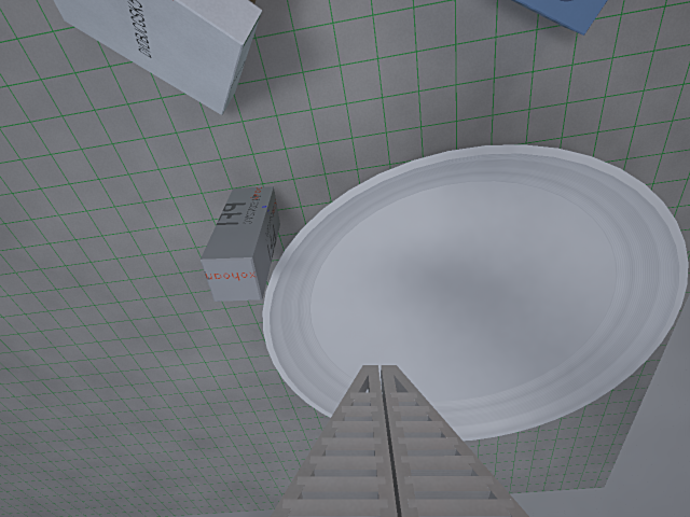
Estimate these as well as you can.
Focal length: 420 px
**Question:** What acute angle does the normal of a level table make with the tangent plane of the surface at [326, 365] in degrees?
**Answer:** 58 degrees

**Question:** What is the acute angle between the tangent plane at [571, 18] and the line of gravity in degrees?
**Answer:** 90 degrees

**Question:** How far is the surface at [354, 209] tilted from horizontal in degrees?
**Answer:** 37 degrees

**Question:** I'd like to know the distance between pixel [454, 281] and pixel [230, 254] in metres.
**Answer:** 0.148 m

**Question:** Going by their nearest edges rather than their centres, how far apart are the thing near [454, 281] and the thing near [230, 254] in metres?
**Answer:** 0.005 m

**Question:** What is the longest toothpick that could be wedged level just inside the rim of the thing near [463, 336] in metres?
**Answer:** 0.250 m

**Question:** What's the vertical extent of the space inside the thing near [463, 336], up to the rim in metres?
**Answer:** 0.020 m

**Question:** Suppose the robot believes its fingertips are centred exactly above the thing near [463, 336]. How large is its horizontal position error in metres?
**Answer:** 0.124 m

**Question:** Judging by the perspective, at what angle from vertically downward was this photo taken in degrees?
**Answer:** 37 degrees

